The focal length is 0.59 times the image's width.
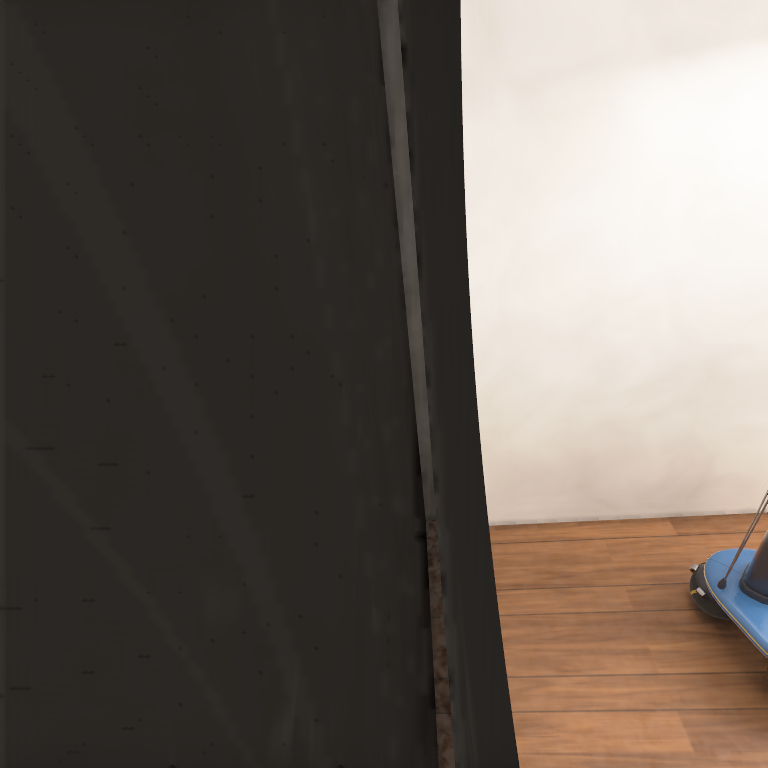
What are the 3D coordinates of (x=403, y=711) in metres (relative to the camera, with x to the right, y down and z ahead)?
(0.024, 0.406, 0.582)

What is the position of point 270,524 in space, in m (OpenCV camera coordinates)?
(-0.040, 0.049, 0.165)

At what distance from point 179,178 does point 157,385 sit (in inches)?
2.16

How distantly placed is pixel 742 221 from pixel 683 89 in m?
0.519

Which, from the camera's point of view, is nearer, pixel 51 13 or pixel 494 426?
pixel 51 13

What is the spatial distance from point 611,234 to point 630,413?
2.806ft

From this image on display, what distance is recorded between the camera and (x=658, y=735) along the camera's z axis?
1726mm

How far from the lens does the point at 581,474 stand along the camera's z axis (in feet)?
7.685

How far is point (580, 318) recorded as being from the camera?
6.132 feet

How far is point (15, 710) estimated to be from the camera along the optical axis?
63 mm

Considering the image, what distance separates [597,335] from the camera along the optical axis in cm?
190.9

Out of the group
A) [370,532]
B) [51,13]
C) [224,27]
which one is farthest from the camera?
[370,532]

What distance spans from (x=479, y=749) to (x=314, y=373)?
21.8 cm

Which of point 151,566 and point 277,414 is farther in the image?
point 277,414

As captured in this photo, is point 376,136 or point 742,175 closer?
point 376,136

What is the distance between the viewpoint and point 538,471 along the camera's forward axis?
2340 mm

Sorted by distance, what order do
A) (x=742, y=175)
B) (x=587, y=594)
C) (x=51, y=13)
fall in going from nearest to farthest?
(x=51, y=13) → (x=742, y=175) → (x=587, y=594)

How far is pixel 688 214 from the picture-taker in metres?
1.636

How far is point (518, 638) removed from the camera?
6.780 feet

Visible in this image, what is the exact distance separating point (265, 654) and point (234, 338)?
0.102m

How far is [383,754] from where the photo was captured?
39.0cm

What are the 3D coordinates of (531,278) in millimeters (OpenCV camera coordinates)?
(560, -401, 1783)

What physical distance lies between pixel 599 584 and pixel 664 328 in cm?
122.9
